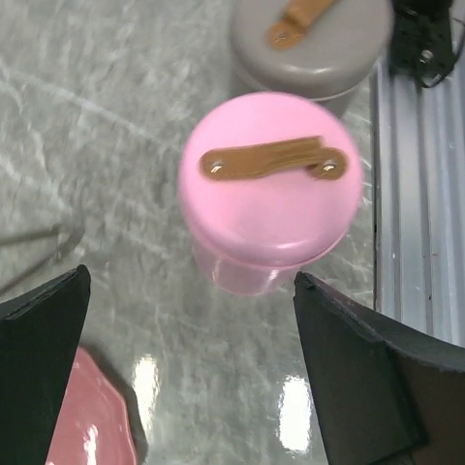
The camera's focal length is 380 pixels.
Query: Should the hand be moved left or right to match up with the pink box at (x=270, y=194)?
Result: right
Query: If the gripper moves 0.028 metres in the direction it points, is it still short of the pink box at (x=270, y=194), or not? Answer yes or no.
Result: yes
